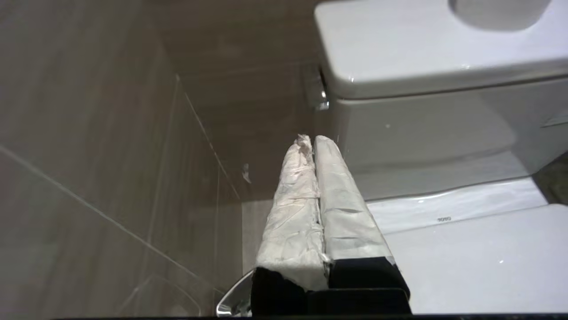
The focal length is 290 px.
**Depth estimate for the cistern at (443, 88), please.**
31.6 centimeters

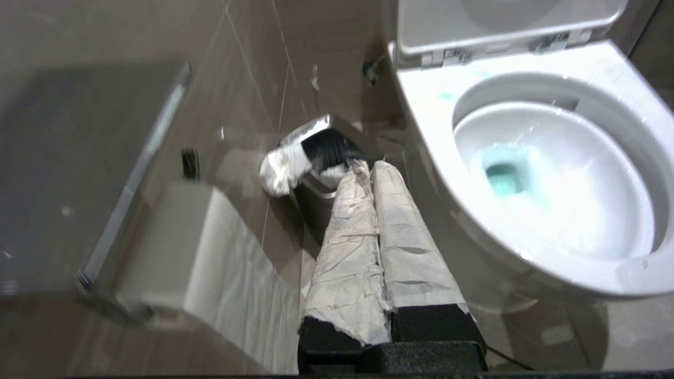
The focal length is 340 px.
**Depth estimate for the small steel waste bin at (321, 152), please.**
86.2 centimeters

